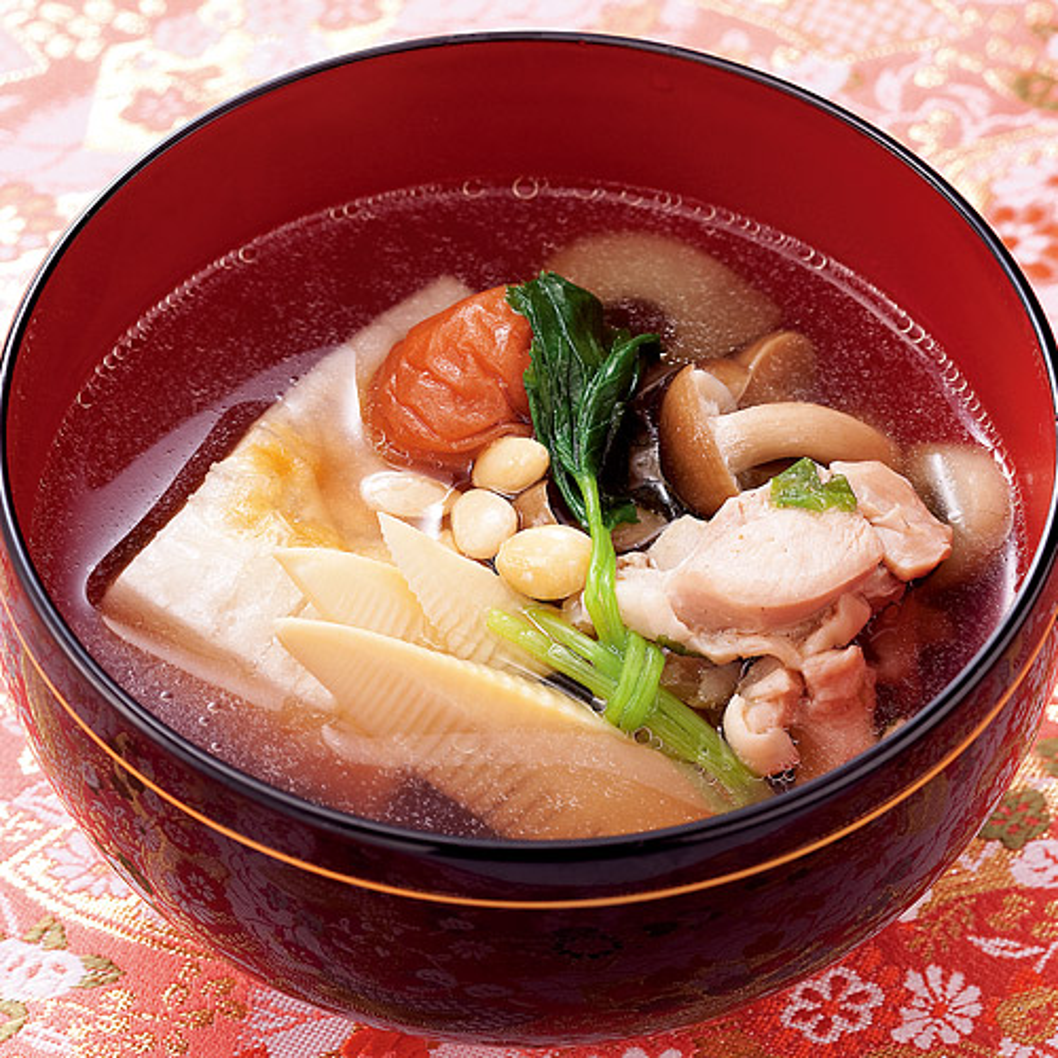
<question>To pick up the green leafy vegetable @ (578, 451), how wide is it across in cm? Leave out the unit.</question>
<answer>2.0</answer>
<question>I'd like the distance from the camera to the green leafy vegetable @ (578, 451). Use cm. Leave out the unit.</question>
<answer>28.9</answer>
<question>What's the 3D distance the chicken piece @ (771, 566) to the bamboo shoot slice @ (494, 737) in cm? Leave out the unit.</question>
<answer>3.4</answer>
